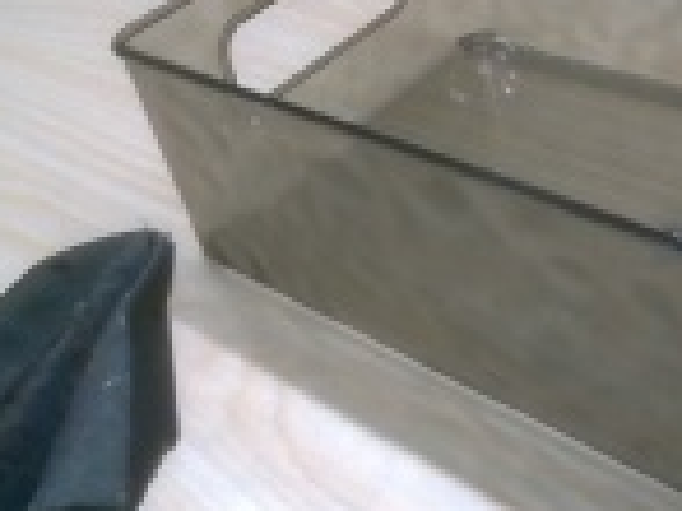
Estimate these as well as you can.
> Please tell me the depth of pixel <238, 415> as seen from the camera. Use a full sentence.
As far as I can tell, pixel <238, 415> is 0.271 m from the camera.
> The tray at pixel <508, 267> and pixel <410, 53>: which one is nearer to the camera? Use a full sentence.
Between pixel <410, 53> and the tray at pixel <508, 267>, the nearer to the camera turns out to be the tray at pixel <508, 267>.
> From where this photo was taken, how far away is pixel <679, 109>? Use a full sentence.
In this image, the depth of pixel <679, 109> is roughly 0.329 m.
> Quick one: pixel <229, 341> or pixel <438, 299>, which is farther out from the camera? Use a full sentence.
Measured from the camera, the farther of pixel <438, 299> and pixel <229, 341> is pixel <229, 341>.
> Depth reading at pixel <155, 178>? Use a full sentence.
The estimated depth of pixel <155, 178> from the camera is 0.362 m.
